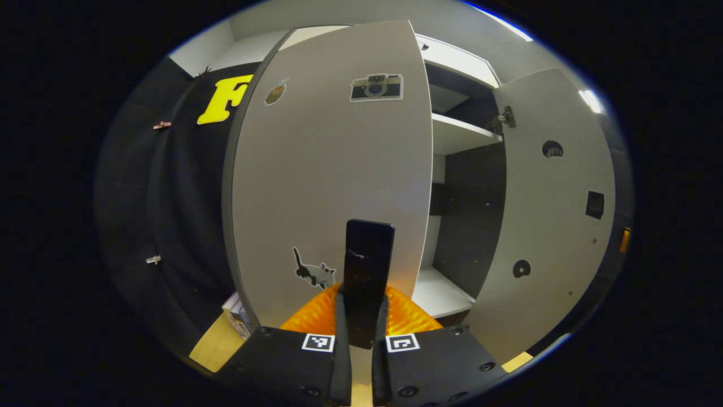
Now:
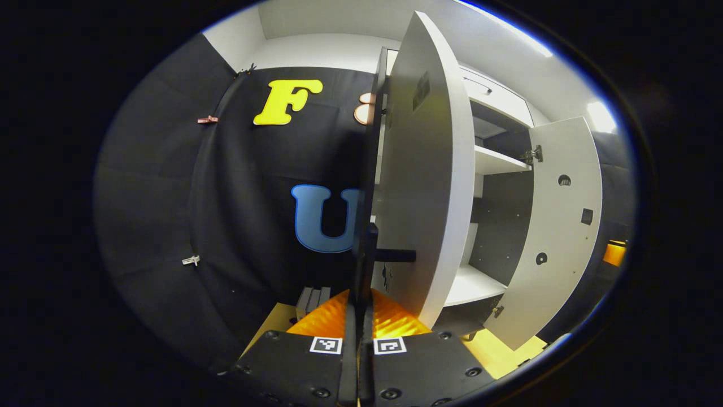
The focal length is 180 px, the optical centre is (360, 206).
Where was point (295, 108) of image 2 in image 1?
[233, 104]
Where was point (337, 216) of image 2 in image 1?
hidden
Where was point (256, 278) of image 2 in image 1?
[208, 277]
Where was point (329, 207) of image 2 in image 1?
hidden
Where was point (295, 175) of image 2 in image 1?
hidden
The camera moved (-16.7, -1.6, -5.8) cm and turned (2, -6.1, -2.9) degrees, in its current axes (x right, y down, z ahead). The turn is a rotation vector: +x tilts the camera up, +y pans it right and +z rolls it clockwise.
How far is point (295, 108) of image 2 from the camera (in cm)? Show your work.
Same point in image 1: (233, 104)
Lens distortion: too large to triangulate
Depth by eye: about 62.7 cm
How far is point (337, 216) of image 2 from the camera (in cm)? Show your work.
Same point in image 1: hidden, so can't triangulate
Depth by eye: about 70.4 cm
